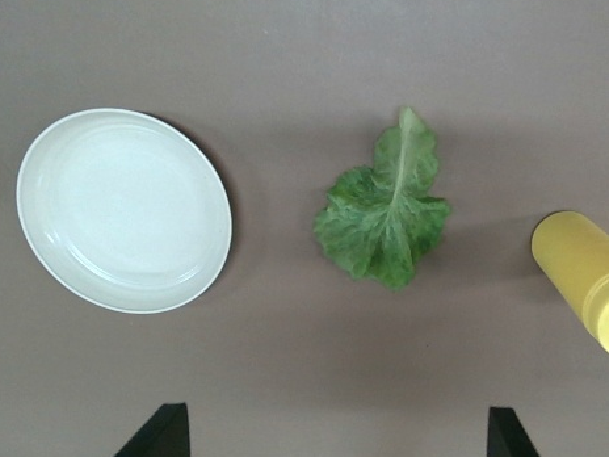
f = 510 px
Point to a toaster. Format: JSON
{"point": null}
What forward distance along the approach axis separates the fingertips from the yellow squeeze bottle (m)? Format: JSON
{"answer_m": 0.193}
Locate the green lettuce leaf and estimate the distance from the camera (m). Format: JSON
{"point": [383, 217], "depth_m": 0.476}
